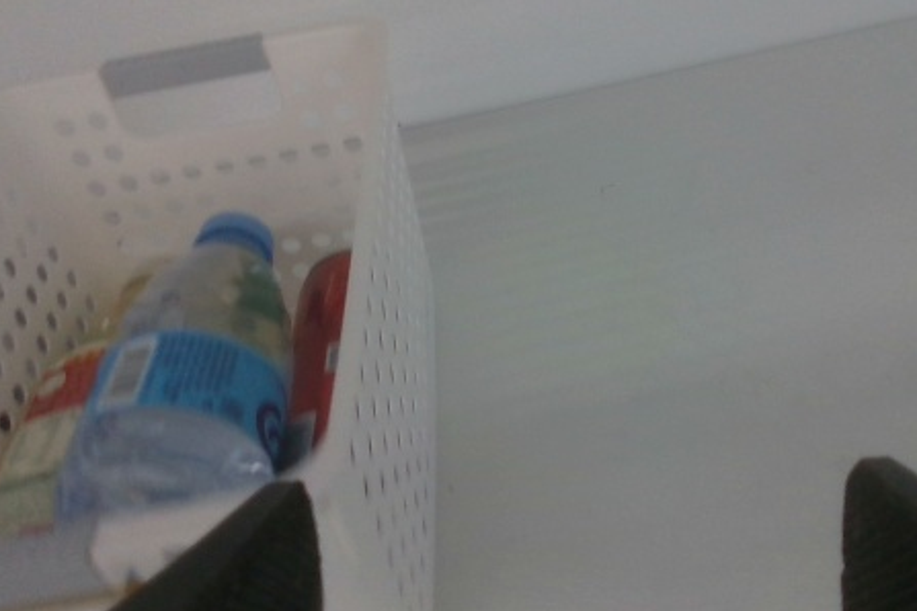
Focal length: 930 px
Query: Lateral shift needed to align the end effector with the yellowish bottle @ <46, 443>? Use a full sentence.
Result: The off-center distance of the yellowish bottle @ <46, 443> from the gripper centerline is 7.2 in left.
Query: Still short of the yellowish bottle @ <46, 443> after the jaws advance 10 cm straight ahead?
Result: yes
